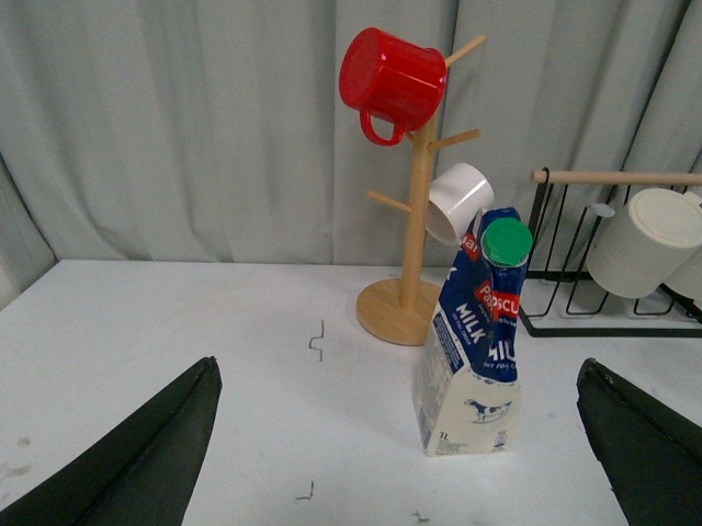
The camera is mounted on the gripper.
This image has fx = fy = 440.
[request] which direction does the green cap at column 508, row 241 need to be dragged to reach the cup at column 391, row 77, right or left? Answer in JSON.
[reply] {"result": "left"}
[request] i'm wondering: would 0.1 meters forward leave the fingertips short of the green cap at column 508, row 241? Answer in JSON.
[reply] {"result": true}
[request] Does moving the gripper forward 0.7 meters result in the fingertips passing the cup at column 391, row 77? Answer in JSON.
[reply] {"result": true}
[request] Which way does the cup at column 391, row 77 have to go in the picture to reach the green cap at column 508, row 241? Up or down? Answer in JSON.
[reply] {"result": "down"}
